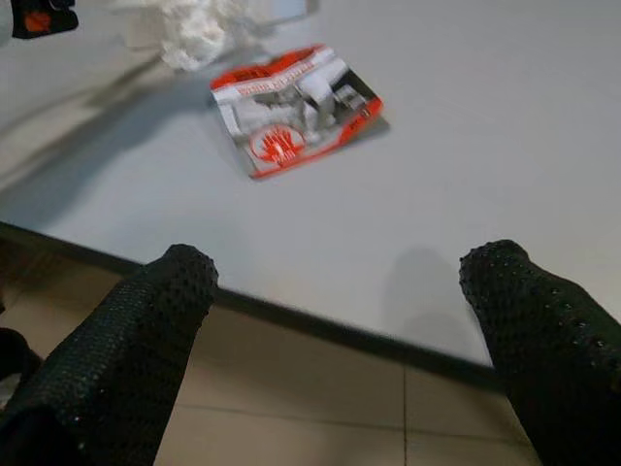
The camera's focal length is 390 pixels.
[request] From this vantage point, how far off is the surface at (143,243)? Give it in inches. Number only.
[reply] 6.4
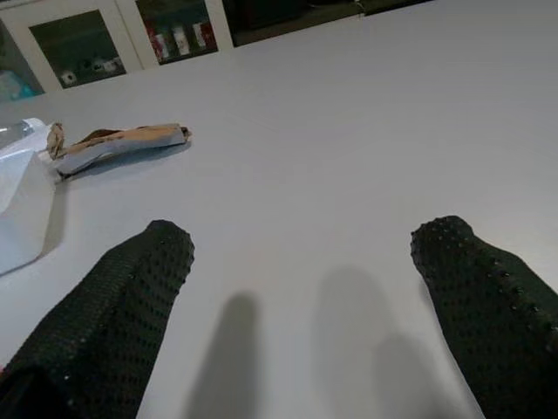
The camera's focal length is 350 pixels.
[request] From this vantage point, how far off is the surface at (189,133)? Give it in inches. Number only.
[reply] 11.5
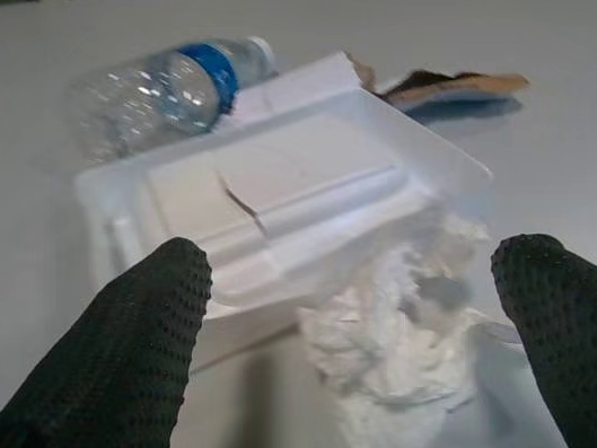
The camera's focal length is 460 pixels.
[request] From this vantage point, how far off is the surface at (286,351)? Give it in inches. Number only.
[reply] 6.4
